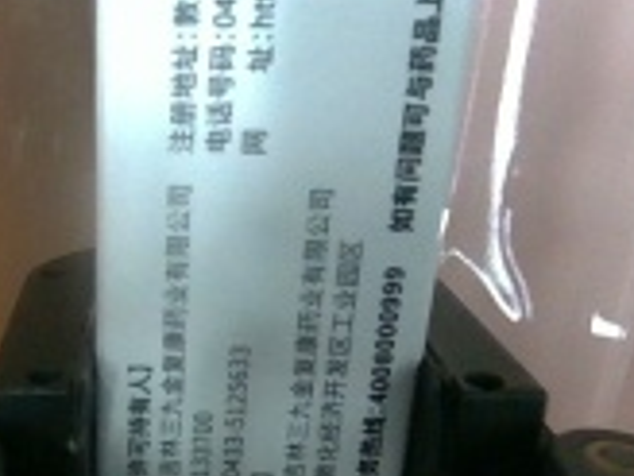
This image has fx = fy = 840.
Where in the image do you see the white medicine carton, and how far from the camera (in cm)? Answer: x=272, y=210, 7.2 cm
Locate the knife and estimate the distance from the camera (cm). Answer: can't see any knife
